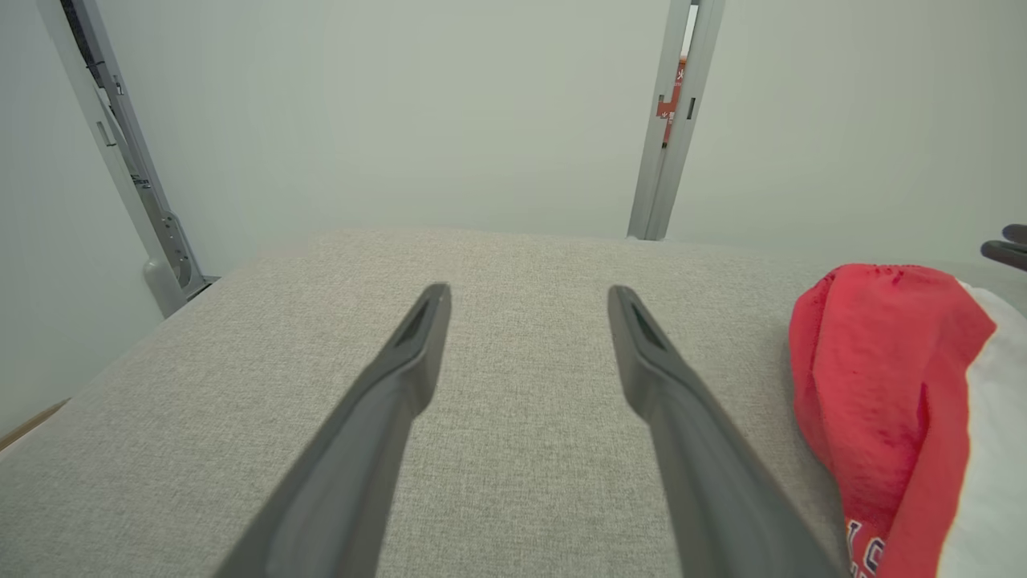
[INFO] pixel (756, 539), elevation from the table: 14.8 centimeters
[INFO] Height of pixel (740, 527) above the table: 14.8 centimeters
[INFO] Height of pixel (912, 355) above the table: 6.8 centimeters
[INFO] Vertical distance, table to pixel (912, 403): 5.8 centimeters
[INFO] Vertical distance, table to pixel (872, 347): 6.2 centimeters
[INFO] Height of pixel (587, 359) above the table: 0.0 centimeters
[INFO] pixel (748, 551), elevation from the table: 14.8 centimeters
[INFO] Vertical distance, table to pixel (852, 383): 5.0 centimeters
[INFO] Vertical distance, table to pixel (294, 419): 0.0 centimeters
